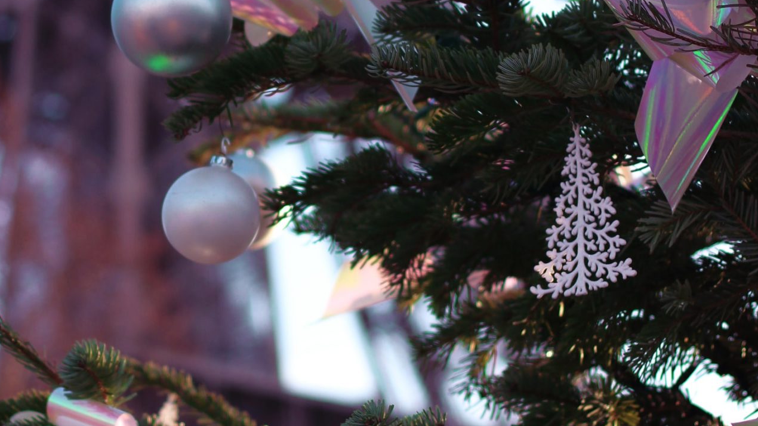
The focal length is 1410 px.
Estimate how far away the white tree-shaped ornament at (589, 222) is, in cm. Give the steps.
Opposite edges: (575, 124), (625, 278)
Actual size ≈ 12.0 cm
Apparent size = √((625 − 575)² + (278 − 124)²) = 162 px
Distance = focal length × actual size / apparent size = 1410 × 12.0 / 162 = 104.4 cm
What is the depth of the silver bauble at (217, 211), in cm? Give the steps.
Opposite edges: (222, 158), (222, 263)
Actual size ≈ 9.3 cm
Apparent size = 263 − 158 = 105 px
Distance = focal length × actual size / apparent size = 1410 × 9.3 / 105 = 124.9 cm
